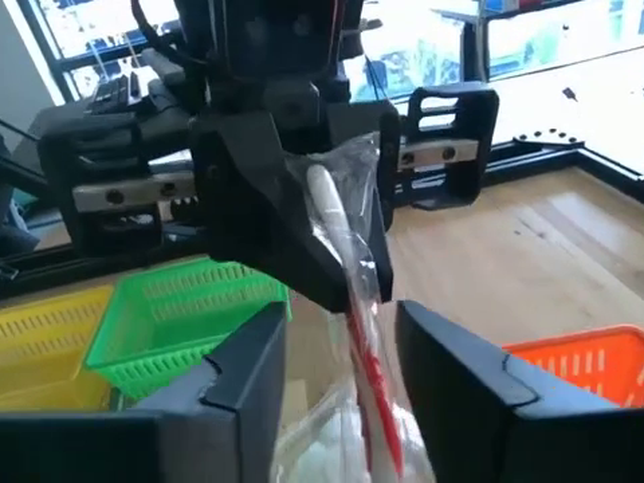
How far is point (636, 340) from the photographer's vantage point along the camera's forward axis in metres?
0.242

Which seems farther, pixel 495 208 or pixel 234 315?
pixel 495 208

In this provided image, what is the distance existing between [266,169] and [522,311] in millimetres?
281

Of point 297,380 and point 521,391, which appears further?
point 297,380

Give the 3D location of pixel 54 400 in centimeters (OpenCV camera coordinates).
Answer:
(-18.9, 11.2, 29.6)

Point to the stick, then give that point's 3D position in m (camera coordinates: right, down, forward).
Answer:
[368,362], at (0.012, 0.031, 0.111)

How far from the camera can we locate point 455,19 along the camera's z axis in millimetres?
2220

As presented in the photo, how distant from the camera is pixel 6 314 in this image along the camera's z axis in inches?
14.60

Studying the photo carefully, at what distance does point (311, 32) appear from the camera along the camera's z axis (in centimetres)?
17.1

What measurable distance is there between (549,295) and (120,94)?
93.9 cm

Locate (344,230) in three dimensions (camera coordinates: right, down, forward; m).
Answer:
(0.006, -0.003, 0.123)

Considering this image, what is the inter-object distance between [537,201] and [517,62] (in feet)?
10.755

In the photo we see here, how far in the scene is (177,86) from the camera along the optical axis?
19.1 cm

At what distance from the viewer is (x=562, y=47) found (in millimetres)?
3216

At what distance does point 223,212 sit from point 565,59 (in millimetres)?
3851

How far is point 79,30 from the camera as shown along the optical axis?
9.401 feet

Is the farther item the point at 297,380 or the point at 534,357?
the point at 297,380

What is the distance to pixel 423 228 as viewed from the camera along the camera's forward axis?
1.549ft
